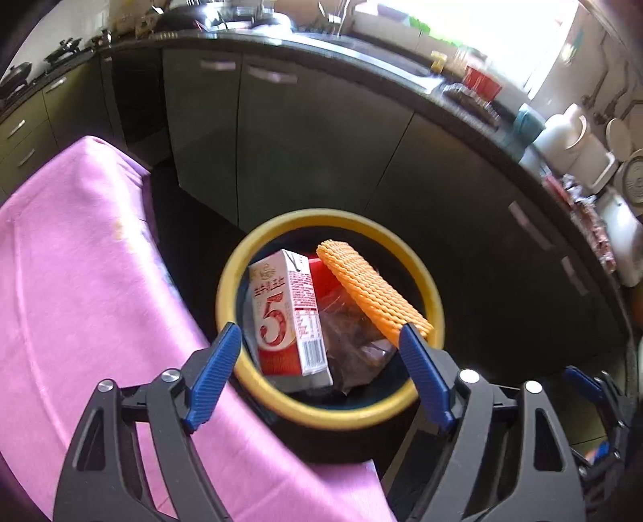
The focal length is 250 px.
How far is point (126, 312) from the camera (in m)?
0.134
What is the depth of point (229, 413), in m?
0.122
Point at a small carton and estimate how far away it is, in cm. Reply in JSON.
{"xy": [289, 337], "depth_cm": 20.0}
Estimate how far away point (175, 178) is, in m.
1.052
